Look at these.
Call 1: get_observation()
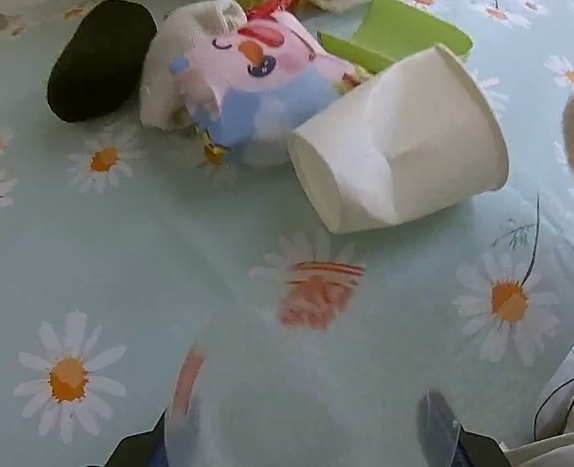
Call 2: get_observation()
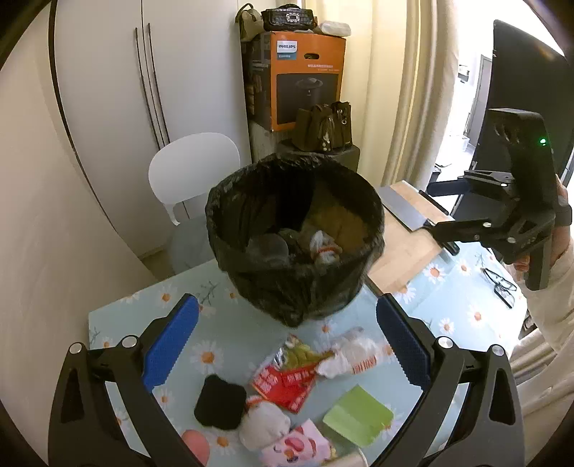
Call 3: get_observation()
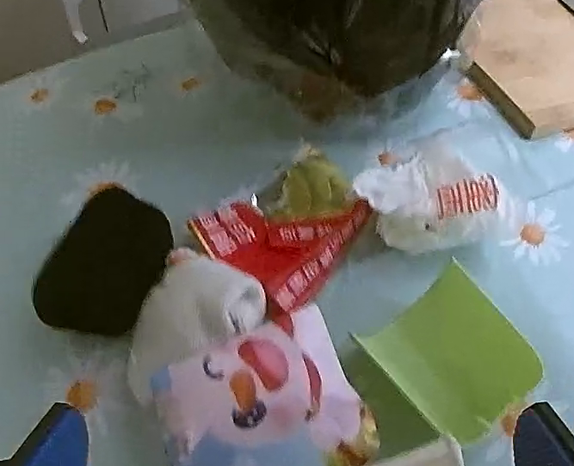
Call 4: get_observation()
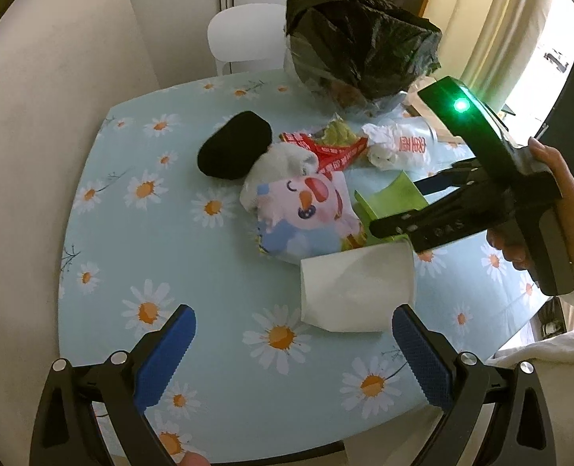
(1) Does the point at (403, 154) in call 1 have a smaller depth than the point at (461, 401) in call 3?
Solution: Yes
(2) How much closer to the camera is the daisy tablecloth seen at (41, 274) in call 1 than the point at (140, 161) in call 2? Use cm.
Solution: 75.9 centimeters
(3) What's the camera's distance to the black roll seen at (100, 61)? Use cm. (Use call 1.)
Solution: Roughly 21.6 centimeters
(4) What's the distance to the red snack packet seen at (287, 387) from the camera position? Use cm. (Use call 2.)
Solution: Roughly 26.6 centimeters
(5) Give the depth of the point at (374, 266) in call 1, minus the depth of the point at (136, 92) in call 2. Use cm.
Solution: -52.5 centimeters
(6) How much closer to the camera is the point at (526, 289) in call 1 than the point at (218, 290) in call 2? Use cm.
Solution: 21.0 centimeters
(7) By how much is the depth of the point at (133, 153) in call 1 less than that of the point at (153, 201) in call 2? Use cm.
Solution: 91.8 centimeters
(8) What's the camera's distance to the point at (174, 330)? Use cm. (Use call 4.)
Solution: Roughly 8.8 centimeters
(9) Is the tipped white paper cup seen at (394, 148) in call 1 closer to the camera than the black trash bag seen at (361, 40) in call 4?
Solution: Yes
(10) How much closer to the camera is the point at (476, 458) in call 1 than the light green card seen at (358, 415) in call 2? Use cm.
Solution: 15.5 centimeters
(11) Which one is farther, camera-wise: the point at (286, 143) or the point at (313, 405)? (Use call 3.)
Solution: The point at (286, 143)
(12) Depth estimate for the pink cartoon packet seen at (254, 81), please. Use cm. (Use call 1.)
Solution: Roughly 19.2 centimeters
